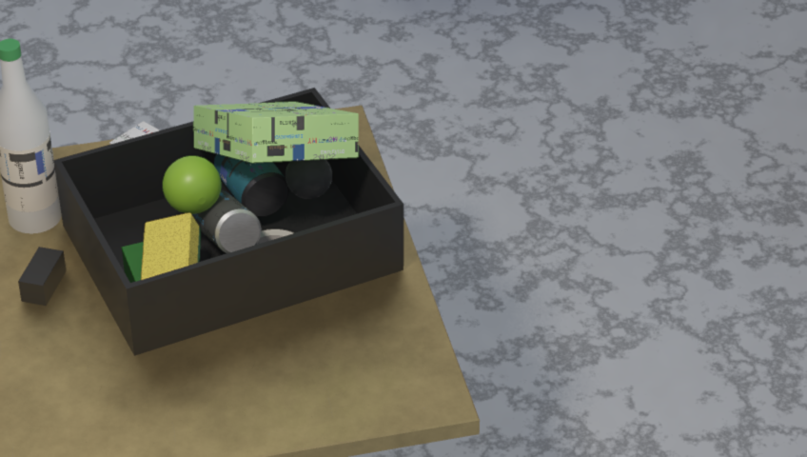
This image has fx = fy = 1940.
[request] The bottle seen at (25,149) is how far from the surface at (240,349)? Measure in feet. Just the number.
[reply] 1.4
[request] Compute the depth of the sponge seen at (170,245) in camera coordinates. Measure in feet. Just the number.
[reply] 8.6
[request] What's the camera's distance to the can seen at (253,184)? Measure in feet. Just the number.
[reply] 8.9
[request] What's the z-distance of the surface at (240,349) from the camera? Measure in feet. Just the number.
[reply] 8.5
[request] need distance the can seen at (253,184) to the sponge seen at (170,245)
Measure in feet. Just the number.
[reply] 0.6
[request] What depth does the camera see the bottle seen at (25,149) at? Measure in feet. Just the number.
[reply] 8.8
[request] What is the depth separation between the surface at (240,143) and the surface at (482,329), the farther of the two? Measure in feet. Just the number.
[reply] 3.1
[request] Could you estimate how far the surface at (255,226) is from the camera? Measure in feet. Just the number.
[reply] 8.8
